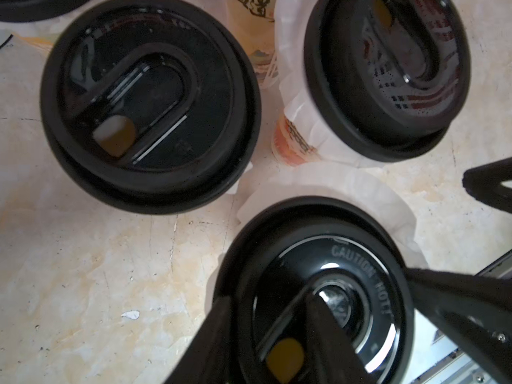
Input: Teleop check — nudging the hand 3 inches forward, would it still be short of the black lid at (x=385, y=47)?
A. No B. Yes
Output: A
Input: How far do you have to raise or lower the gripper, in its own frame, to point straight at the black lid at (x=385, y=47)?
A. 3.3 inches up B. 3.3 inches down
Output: A
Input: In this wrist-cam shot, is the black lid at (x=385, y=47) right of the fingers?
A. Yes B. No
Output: A
